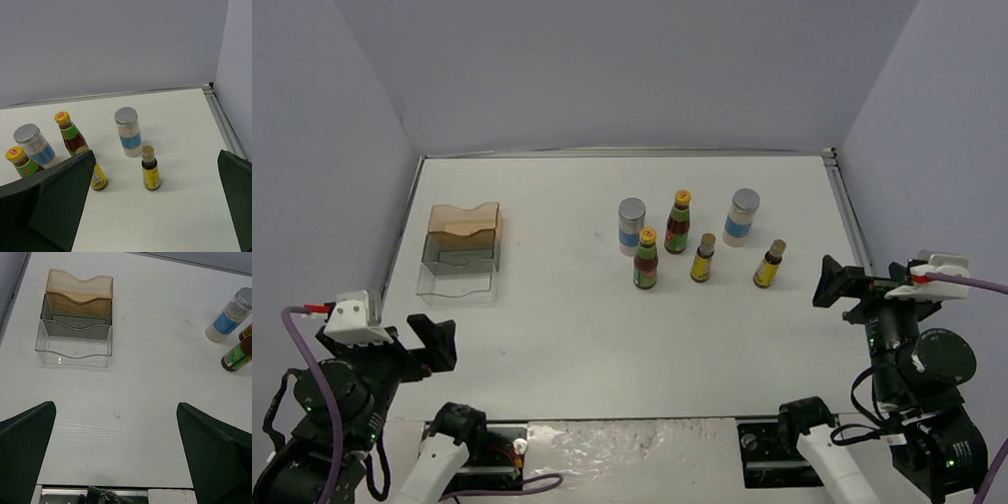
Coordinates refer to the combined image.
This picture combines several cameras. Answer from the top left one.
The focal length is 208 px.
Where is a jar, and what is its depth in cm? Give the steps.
Location: (127, 131)
Endpoints: (118, 134), (139, 130)
Apparent size = √((139 − 118)² + (134 − 130)²) = 21 px
Real size ≈ 5.6 cm
Depth = focal length × real size ÷ apparent size = 208 × 5.6 ÷ 21 = 55.5 cm
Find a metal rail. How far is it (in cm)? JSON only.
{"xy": [224, 126], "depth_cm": 70.0}
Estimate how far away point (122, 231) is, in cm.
47.4
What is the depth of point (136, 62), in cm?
78.1
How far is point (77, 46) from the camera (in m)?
0.71
